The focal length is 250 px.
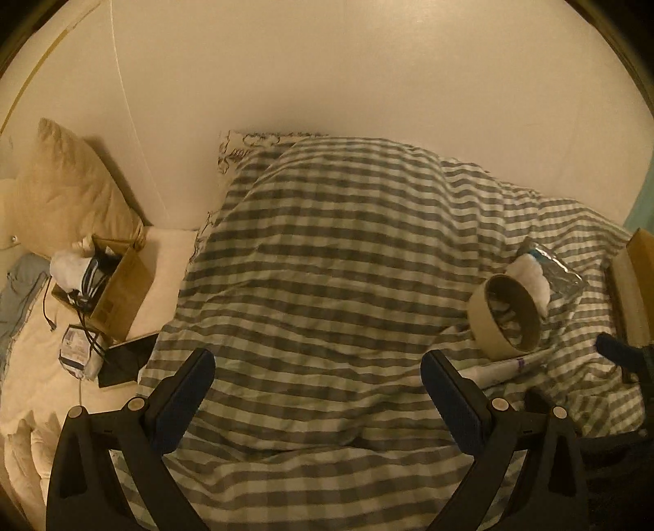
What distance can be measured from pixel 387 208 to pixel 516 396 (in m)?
0.199

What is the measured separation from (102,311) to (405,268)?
1.340 feet

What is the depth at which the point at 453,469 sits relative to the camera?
0.333 feet

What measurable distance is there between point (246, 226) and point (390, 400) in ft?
0.600

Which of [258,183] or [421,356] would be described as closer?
[421,356]

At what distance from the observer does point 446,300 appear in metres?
0.200

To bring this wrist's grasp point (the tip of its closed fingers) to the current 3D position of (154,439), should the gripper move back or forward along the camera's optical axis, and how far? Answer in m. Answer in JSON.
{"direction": "back", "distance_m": 0.079}

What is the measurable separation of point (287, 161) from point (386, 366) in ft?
0.702

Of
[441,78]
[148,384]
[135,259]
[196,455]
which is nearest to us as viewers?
[196,455]

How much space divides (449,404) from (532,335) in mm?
181

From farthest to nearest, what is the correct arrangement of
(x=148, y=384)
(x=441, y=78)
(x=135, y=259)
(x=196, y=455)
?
1. (x=135, y=259)
2. (x=441, y=78)
3. (x=148, y=384)
4. (x=196, y=455)

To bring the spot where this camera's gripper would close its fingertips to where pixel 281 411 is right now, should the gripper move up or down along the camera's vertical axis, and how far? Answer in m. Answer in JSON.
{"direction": "down", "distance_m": 0.052}

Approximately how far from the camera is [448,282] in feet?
0.678

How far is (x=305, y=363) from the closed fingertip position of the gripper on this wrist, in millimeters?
50

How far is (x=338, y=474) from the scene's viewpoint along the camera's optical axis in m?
0.106

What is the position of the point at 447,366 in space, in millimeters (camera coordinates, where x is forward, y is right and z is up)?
(87, 51, -35)

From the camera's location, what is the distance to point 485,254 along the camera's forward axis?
0.226 meters

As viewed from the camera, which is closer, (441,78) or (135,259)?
(441,78)

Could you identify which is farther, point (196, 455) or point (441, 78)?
point (441, 78)

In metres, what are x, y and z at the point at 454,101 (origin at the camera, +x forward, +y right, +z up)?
(0.234, 0.178, 0.230)

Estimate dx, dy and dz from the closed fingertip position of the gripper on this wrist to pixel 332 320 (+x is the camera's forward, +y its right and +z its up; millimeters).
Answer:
(63, 10, 2)

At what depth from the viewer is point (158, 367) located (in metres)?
0.172

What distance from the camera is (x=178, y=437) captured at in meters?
0.064

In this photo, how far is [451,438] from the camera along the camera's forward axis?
12.6 centimetres

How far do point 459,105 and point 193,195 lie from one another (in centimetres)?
46.7

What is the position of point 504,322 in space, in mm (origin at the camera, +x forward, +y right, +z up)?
(194, 181, -43)

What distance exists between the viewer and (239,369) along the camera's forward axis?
0.161 metres
